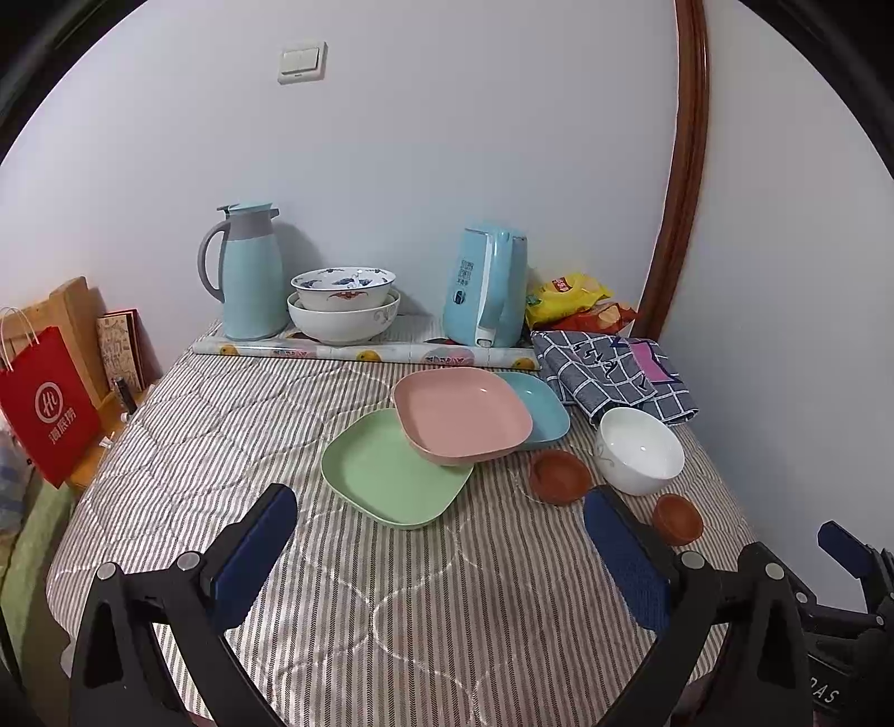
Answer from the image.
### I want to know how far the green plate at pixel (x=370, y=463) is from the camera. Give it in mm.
Roughly 365 mm.

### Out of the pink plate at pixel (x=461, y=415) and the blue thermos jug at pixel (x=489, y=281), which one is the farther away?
The blue thermos jug, it's more distant.

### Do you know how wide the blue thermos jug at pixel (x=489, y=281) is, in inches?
Probably around 5.1 in.

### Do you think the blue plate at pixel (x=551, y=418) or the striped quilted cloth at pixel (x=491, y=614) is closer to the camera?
The striped quilted cloth is nearer.

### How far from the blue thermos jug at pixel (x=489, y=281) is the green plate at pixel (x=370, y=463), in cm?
Roughly 29.6 cm.

